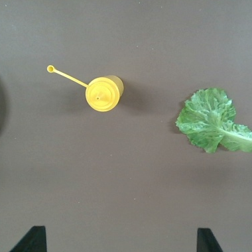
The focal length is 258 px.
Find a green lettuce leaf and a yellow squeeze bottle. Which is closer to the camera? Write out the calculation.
Green lettuce leaf: at (216, 122), depth: about 48.8 cm
Yellow squeeze bottle: at (101, 92), depth: about 34.5 cm
Comparison: 34.5 < 48.8
Answer: yellow squeeze bottle
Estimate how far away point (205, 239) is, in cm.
13.1
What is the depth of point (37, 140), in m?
0.518
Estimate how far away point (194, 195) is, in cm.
55.3
